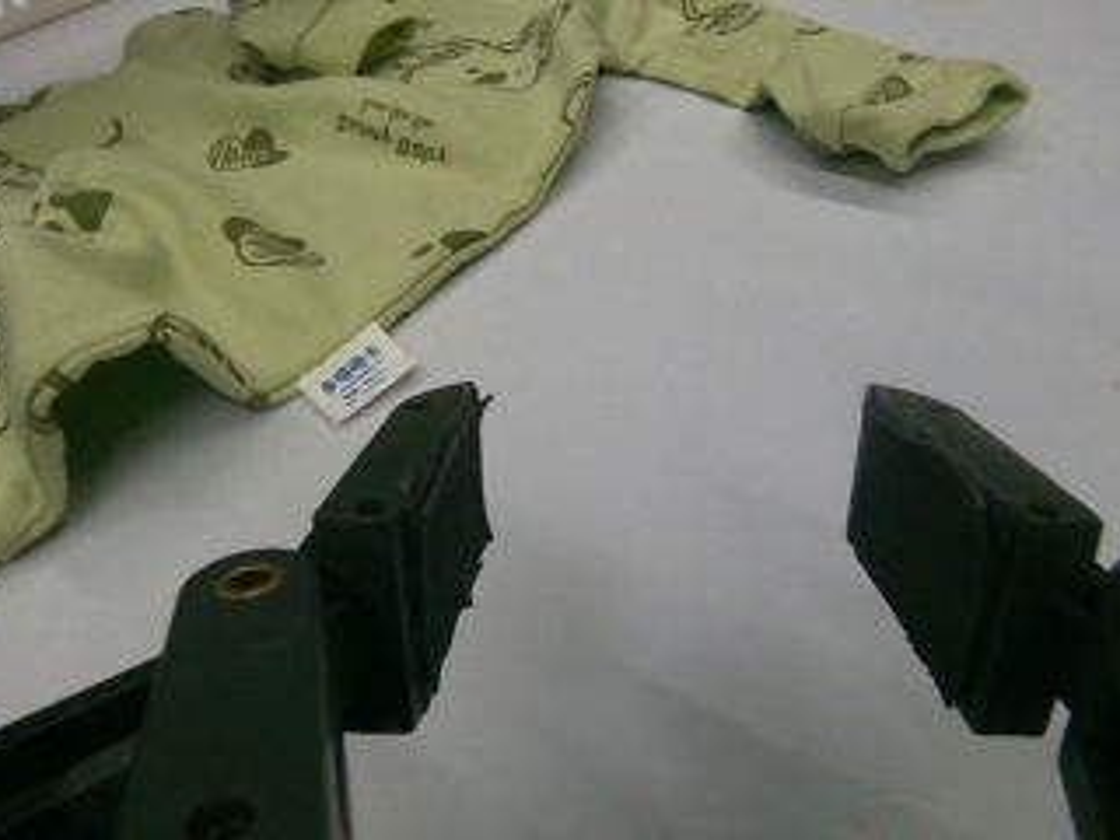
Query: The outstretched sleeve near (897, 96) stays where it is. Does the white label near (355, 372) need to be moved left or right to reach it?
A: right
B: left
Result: A
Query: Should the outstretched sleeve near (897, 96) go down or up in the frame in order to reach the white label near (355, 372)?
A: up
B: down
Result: B
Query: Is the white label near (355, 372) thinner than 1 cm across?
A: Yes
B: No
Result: B
